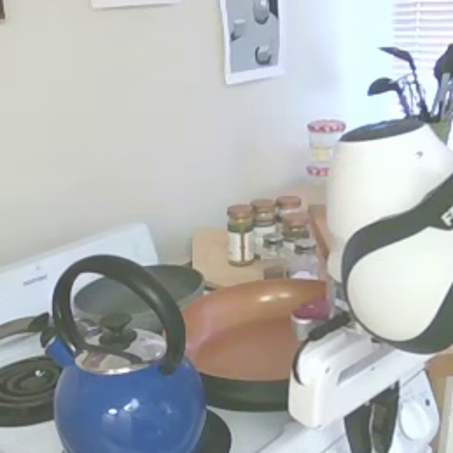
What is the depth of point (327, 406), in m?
0.61
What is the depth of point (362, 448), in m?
0.68
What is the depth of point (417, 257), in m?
0.44
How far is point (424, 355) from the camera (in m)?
0.68
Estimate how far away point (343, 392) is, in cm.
61.7
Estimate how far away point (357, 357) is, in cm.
61.8
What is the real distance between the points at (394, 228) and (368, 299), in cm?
5.2
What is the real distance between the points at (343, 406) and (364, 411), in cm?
4.9
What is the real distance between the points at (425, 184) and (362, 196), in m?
0.05
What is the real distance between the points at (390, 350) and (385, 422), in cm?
9.4
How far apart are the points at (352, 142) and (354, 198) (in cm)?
4.5
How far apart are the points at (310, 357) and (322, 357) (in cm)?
1.1
